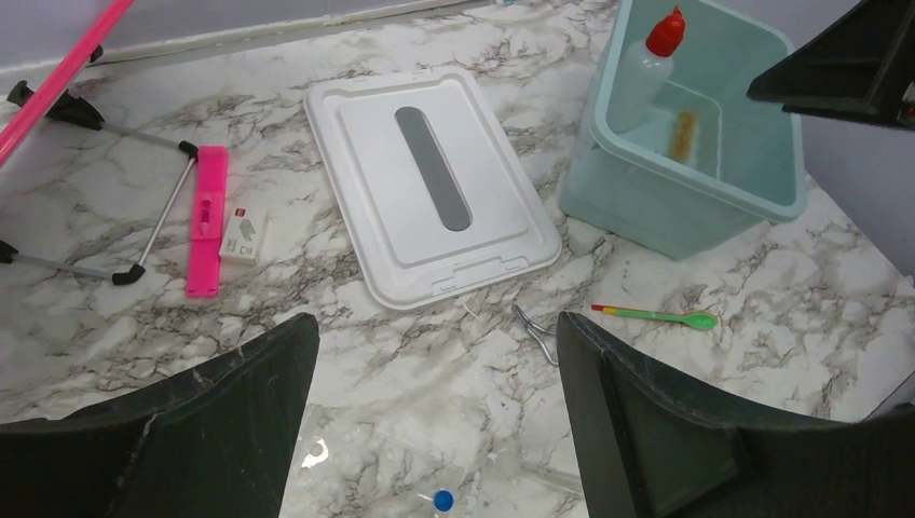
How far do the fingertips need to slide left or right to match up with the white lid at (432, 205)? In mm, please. 22 mm to the left
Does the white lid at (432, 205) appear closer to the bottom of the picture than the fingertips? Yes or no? no
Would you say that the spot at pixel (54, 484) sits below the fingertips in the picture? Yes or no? yes
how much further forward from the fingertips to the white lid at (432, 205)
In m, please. ~0.28 m
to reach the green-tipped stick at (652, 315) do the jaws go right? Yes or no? yes
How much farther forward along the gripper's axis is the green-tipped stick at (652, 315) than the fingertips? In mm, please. ~197 mm
